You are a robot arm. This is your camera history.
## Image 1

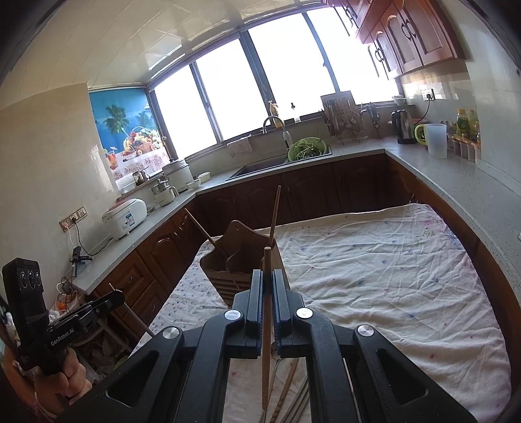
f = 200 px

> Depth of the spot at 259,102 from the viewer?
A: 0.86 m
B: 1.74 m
B: 1.74 m
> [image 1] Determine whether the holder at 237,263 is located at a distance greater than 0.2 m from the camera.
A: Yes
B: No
A: Yes
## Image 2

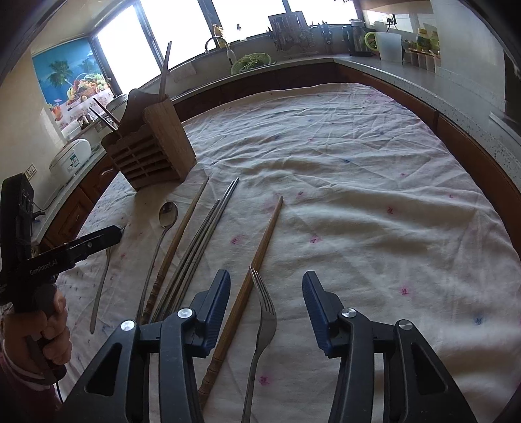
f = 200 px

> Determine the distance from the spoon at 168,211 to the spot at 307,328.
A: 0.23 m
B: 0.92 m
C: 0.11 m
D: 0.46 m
A: 0.23 m
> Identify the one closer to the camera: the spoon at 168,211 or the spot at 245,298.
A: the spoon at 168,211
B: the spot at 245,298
B: the spot at 245,298
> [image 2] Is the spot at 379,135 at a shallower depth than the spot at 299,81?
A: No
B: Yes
B: Yes
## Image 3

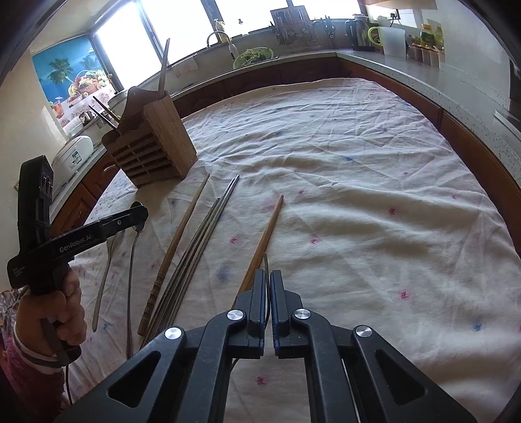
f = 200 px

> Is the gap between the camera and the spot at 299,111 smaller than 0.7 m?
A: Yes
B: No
A: Yes
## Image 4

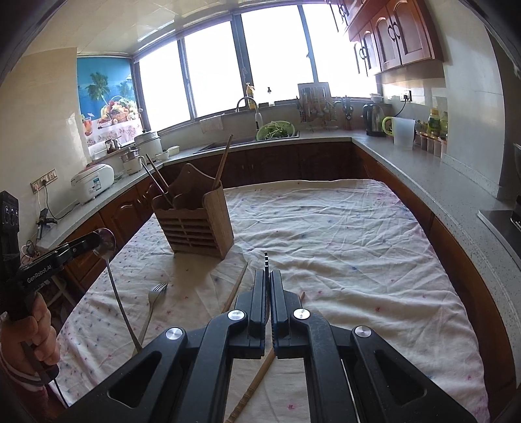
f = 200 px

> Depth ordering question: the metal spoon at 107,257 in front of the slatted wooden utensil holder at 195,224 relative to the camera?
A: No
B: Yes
B: Yes
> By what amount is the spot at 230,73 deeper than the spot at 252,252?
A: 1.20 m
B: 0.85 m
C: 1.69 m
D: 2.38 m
A: 1.20 m
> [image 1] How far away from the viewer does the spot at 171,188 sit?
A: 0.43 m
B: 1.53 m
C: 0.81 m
B: 1.53 m
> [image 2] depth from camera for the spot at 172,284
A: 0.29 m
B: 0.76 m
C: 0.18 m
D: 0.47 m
C: 0.18 m
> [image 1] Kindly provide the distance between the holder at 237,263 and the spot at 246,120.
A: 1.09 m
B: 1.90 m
B: 1.90 m
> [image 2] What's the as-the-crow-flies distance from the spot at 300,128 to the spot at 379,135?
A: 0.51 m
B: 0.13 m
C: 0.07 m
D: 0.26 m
B: 0.13 m
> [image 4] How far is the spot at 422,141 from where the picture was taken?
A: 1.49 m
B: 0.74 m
B: 0.74 m
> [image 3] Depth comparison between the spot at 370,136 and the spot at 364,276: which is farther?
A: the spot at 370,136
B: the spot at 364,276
A: the spot at 370,136
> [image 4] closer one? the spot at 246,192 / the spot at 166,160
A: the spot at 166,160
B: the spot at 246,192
B: the spot at 246,192
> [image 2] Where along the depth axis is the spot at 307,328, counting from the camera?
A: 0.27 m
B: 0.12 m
B: 0.12 m
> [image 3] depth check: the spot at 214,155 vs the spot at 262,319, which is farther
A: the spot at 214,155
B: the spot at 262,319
A: the spot at 214,155
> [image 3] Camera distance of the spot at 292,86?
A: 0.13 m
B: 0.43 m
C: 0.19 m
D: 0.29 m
B: 0.43 m
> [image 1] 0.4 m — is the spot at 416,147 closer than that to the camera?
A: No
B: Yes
A: No
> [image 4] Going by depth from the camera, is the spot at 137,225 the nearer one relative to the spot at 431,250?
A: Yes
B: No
B: No
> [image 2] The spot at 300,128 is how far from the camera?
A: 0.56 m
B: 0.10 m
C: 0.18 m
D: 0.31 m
D: 0.31 m
